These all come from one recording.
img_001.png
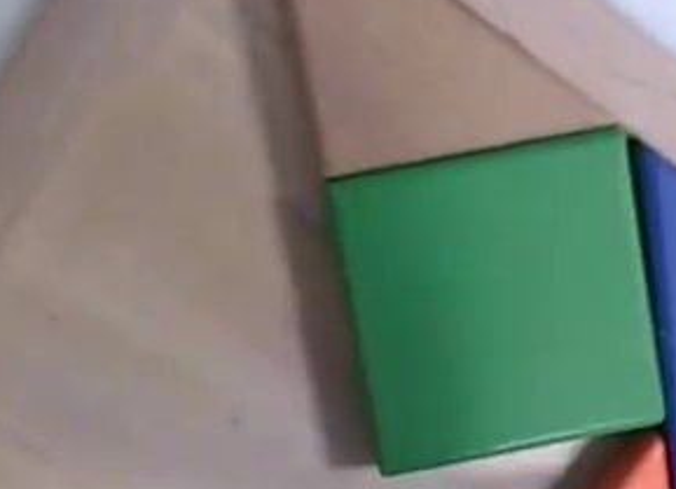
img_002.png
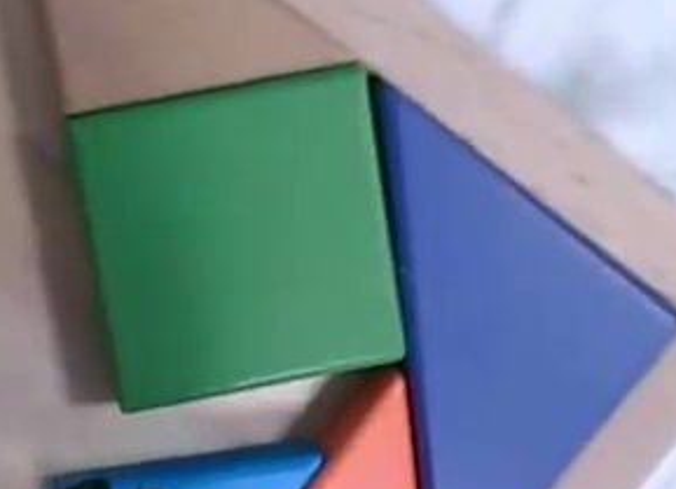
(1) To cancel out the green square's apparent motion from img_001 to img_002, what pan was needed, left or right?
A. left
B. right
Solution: A.
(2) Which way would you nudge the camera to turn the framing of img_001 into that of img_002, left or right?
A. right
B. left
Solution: A.
